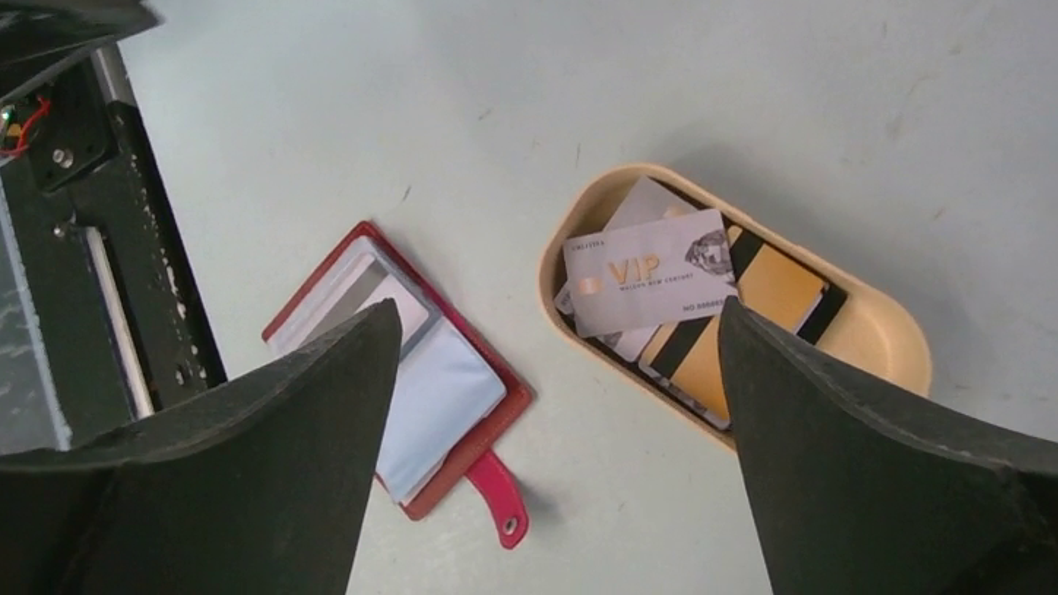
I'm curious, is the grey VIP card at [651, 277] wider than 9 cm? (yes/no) No.
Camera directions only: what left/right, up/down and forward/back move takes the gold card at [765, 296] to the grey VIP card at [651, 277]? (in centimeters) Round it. 6 cm to the left, 1 cm up, 1 cm forward.
